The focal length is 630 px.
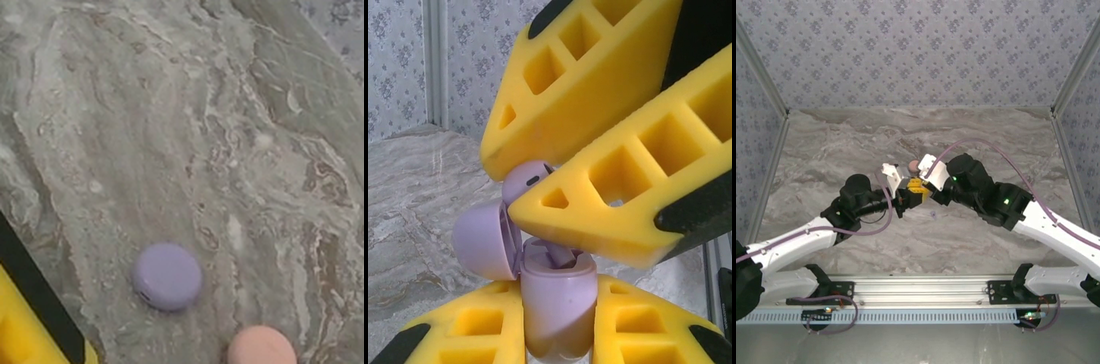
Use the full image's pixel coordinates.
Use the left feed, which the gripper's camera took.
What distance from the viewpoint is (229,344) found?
430 millimetres

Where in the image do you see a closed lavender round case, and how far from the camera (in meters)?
[167,275], 0.426 meters

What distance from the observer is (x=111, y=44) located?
572 millimetres

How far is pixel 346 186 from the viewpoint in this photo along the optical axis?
1.870 ft

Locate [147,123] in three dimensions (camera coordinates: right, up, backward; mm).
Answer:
(-28, 47, -530)

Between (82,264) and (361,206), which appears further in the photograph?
(361,206)

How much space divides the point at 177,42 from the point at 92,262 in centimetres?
26.1

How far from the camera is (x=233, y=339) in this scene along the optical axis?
1.379ft

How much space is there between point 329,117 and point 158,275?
28.4 centimetres

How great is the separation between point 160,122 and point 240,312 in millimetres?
179

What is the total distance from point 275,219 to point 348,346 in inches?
4.69

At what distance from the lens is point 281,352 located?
41.9 centimetres

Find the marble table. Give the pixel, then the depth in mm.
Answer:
(355, 194), 567 mm

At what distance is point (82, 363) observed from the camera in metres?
0.11

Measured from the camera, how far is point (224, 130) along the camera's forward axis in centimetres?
55.7

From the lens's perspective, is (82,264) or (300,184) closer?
(82,264)

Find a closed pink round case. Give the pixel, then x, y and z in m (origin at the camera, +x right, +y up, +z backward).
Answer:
(261, 360), at (0.054, -0.120, -0.411)

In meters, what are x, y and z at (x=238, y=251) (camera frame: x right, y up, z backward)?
(0.044, -0.054, -0.482)

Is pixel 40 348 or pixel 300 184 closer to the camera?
pixel 40 348

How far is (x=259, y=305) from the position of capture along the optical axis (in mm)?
459
